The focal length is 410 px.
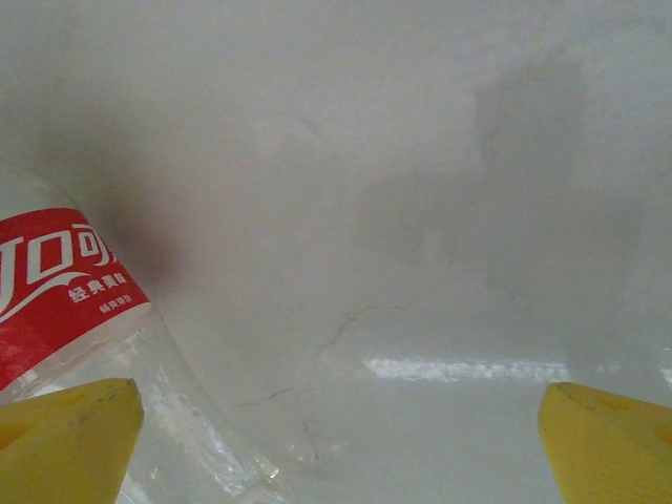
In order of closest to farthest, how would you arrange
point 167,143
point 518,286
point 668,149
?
point 668,149, point 518,286, point 167,143

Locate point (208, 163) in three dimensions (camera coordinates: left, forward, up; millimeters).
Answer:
(49, 159, 34)

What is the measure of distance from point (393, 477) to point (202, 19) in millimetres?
192

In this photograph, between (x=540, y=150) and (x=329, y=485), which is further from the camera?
(x=329, y=485)

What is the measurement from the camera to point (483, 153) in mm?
121

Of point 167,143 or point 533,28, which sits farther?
point 167,143

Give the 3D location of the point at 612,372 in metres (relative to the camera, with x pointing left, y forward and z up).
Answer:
(-0.086, 0.126, -0.037)

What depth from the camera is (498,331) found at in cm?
13.6

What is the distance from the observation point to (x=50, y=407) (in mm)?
75

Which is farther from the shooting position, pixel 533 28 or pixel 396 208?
pixel 396 208

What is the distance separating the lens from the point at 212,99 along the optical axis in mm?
150

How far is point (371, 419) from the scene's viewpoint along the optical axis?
16.7 cm

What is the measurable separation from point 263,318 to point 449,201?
9.1cm

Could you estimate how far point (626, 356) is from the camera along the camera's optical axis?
123mm

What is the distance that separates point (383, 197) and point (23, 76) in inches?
6.84

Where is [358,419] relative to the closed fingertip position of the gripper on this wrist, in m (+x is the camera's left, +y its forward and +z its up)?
(-0.009, 0.076, -0.035)

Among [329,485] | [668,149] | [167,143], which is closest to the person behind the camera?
[668,149]

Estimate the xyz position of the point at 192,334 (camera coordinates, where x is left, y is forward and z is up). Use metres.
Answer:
(0.066, 0.192, -0.038)

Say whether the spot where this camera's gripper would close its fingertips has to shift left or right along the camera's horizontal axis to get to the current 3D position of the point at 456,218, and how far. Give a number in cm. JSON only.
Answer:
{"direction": "right", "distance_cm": 3.7}

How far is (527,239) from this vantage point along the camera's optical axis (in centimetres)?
12.3

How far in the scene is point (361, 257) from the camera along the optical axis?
0.146 m

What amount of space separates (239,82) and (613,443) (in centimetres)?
14.3

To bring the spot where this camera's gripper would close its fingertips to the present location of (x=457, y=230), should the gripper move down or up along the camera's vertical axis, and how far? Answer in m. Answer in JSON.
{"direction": "up", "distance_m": 0.040}

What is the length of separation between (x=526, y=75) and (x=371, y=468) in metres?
0.159

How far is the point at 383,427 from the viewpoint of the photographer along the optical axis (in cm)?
16.6

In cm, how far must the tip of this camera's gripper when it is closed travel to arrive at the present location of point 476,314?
6.4

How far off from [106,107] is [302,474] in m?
0.185
